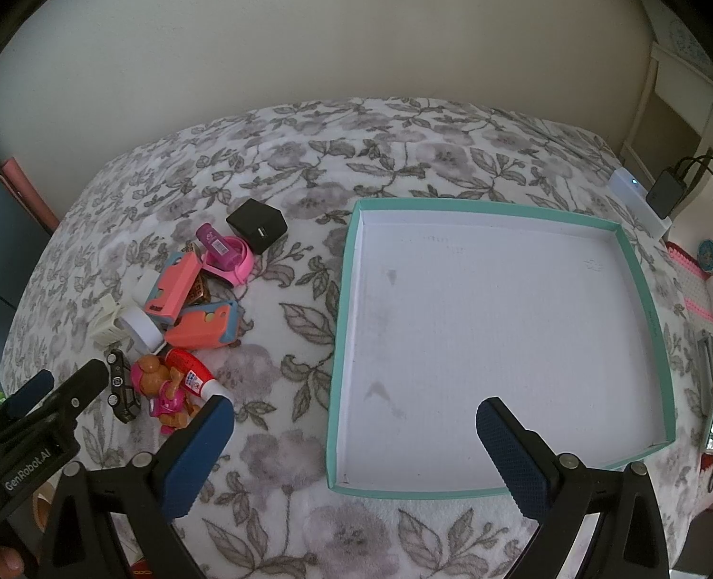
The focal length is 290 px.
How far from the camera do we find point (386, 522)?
0.492ft

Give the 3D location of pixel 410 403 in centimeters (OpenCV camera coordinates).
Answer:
(3.8, 7.9, 19.2)

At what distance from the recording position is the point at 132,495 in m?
0.042

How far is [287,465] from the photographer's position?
0.586ft

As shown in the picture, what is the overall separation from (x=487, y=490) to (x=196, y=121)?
0.804m

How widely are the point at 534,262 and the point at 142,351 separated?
0.389 meters

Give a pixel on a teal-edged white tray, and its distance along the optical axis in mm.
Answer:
[495,329], 211 mm

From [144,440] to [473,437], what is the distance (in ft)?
0.927

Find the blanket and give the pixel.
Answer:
(281, 353)

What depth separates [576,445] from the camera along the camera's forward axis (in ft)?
0.498

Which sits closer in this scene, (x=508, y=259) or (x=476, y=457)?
(x=476, y=457)

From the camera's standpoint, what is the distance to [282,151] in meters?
0.376

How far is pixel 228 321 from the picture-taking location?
22.4 centimetres

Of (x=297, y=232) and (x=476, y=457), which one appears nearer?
(x=476, y=457)

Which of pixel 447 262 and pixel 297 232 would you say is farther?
pixel 297 232

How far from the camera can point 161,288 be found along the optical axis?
228 millimetres

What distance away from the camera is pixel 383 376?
20.5cm

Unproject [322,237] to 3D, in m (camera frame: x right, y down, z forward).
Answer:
(-0.033, -0.050, 0.281)

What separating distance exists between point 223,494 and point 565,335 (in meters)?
0.306
